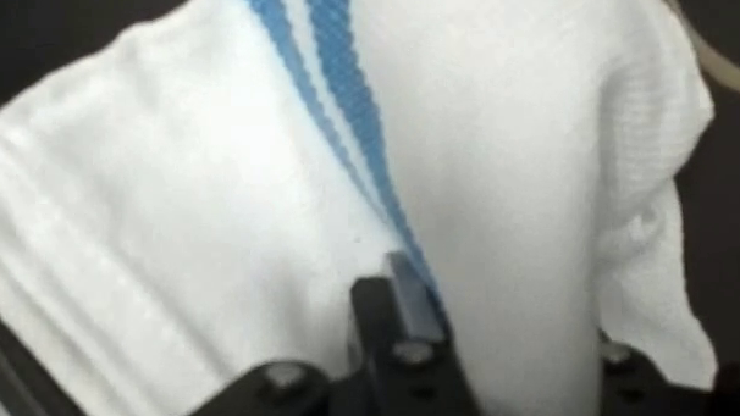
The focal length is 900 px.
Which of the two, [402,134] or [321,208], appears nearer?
[402,134]

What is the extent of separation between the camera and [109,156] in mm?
166

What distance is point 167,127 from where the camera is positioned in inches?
6.57

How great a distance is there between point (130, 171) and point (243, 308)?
0.113 feet

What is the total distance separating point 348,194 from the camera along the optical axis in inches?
6.38

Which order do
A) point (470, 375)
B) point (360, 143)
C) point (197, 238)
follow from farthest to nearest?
point (197, 238) → point (360, 143) → point (470, 375)

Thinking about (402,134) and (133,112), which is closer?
(402,134)

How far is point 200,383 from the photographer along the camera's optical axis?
17.0 cm

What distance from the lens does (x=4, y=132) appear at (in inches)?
6.35

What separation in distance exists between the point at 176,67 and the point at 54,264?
0.043 m

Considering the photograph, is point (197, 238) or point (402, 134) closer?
point (402, 134)

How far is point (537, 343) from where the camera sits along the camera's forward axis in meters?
0.131

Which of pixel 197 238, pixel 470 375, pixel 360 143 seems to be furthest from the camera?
pixel 197 238

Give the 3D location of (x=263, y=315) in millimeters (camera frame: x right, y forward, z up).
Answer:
(-21, 173, -21)

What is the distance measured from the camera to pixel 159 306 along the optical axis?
0.169 meters

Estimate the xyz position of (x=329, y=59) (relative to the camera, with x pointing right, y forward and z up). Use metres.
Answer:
(-0.007, 0.149, 0.025)

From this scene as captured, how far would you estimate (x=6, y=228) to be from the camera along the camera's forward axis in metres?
0.161

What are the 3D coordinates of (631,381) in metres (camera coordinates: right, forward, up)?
(0.036, 0.128, -0.024)

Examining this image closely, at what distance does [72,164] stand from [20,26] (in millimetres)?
36

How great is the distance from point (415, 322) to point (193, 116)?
0.058 metres

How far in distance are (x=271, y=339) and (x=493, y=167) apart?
0.209 ft

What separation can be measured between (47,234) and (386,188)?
65mm

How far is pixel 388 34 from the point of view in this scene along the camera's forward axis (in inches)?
5.59
